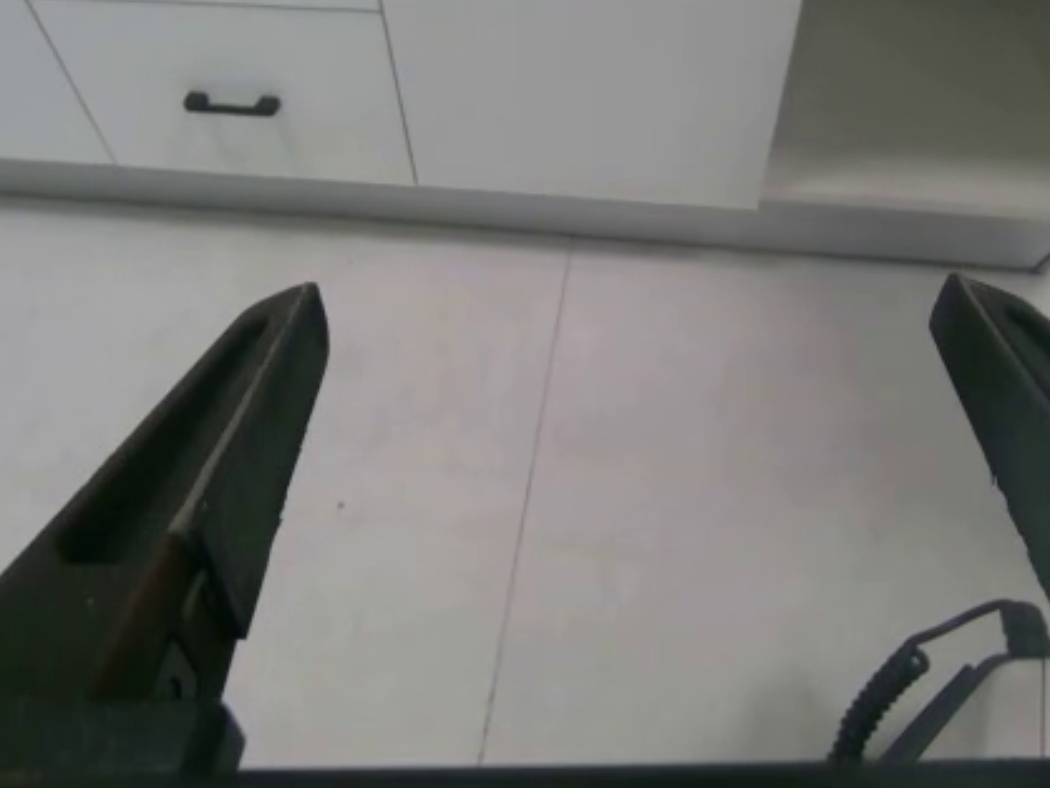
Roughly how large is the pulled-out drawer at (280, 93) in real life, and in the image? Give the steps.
Real size ≈ 35.5 cm
Edges: (78, 84), (397, 99)
Apparent size = √((397 - 78)² + (99 - 84)²) = 319 px
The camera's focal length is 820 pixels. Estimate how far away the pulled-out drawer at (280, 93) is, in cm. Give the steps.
Distance from the camera = focal length × real size / apparent size = 820 × 35.5 / 319 = 91.3 cm
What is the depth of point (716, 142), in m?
0.851
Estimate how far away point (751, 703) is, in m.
0.675
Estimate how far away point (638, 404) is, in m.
0.871
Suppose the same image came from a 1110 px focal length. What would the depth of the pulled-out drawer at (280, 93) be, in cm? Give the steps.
Distance from the camera = focal length × real size / apparent size = 1110 × 35.5 / 319 = 123.5 cm
